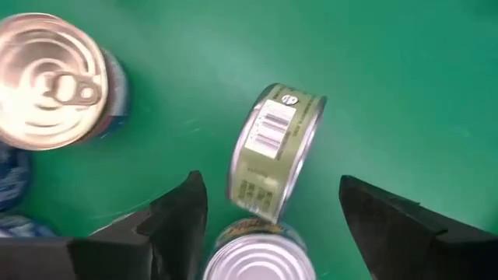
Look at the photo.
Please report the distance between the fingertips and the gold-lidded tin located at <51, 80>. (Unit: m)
0.155 meters
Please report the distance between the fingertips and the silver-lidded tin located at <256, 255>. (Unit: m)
0.079 meters
